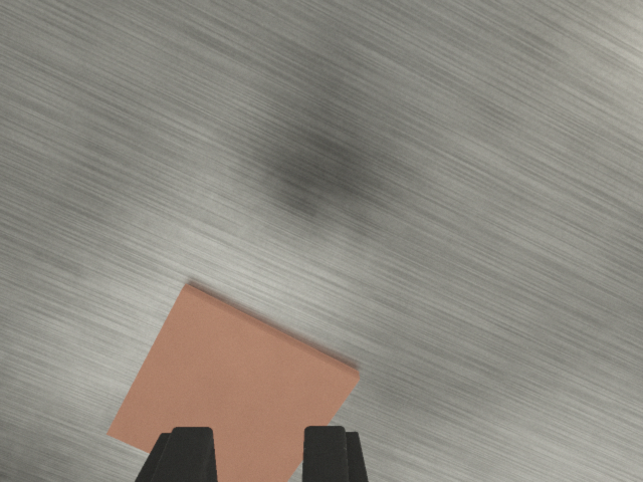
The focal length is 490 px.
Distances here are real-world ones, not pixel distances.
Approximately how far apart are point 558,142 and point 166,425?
5.73 inches

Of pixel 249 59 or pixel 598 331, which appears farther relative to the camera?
pixel 598 331

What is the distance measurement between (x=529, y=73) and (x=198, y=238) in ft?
0.328

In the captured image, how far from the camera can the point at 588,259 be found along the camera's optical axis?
0.142m

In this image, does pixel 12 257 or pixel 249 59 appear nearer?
pixel 249 59

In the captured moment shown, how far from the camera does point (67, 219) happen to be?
14.2 centimetres

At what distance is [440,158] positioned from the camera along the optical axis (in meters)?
0.133

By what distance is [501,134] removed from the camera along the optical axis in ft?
0.428

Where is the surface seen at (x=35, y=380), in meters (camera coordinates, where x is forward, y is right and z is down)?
(0.160, -0.093, 0.045)

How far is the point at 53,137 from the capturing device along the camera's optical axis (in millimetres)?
134

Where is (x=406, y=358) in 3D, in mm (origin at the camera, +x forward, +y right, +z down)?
(154, 27, 37)

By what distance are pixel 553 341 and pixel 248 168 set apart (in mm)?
106

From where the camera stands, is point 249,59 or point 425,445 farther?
point 425,445

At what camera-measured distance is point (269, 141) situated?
0.133 meters

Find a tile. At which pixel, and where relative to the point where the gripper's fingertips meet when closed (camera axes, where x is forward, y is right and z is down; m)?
(232, 389), offset (0.075, -0.018, 0.008)

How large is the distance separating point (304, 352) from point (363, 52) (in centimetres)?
8.7

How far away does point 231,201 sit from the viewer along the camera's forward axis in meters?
0.139

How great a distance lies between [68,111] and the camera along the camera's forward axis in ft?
0.431
